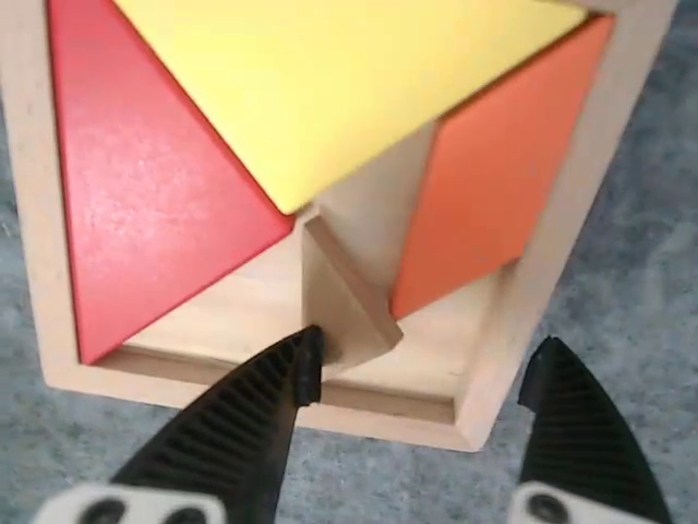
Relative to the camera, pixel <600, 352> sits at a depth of 13.2 centimetres.
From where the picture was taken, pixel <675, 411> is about 14.0 centimetres away.
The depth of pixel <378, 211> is 11.4 centimetres.
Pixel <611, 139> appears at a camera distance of 10.2 centimetres.
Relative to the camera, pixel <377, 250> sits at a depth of 11.8 centimetres.
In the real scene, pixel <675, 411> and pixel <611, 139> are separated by 8.7 centimetres, point to point.
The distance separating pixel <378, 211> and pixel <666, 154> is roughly 6.4 centimetres.
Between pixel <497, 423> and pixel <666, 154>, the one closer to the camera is pixel <666, 154>.
